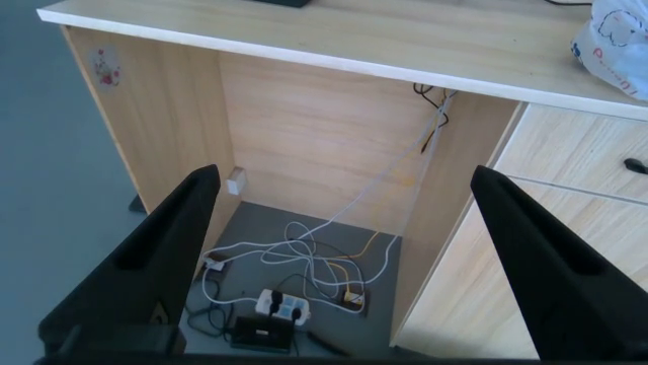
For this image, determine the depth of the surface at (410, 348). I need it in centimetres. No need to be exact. 105
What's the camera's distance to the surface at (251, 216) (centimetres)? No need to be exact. 141
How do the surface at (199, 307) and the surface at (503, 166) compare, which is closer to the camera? surface at (503, 166)
